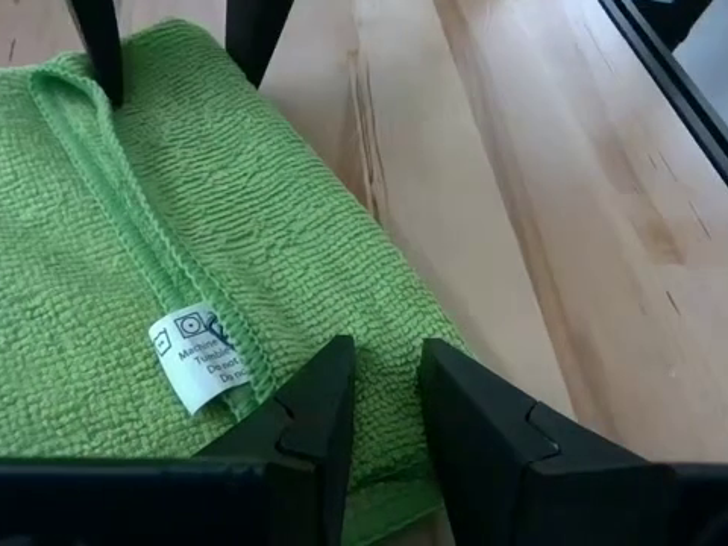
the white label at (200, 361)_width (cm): 1.4
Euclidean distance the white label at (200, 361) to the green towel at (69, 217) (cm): 5.6
